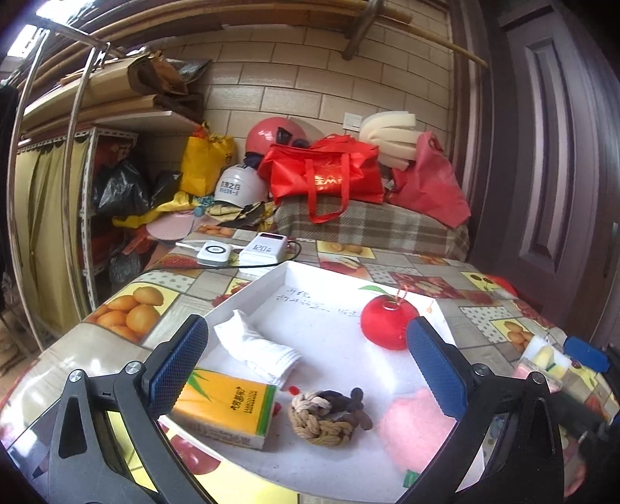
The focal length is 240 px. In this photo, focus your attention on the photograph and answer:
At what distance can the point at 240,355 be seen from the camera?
0.192 meters

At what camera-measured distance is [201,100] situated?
0.861 meters

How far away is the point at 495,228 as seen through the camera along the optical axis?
0.758 metres

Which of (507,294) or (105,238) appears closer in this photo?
(507,294)

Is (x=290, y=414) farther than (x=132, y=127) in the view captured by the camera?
No

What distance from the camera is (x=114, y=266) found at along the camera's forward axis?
71.9 cm

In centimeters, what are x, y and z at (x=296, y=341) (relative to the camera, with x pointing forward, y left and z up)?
(25.5, 1.2, -9.8)

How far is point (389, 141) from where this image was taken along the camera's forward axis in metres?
0.776

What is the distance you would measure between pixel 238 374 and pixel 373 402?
0.126m

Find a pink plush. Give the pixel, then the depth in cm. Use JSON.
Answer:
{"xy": [416, 427], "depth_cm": 11.8}

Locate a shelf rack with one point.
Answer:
(85, 202)

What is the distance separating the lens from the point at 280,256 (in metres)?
0.443

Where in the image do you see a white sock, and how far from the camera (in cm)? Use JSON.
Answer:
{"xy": [255, 347], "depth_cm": 19.0}

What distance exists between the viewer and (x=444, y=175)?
73.3 cm

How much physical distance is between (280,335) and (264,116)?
1.023m

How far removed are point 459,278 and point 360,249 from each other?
11.70 inches

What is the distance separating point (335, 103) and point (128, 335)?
1143mm

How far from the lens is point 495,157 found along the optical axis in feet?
2.214

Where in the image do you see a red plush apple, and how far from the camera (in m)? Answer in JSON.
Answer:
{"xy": [385, 326], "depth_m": 0.222}

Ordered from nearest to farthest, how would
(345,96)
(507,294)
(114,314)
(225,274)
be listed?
1. (114,314)
2. (225,274)
3. (507,294)
4. (345,96)

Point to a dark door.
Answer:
(562, 155)

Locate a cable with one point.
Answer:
(258, 265)

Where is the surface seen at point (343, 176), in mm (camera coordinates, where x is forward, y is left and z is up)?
(701, -114, 237)
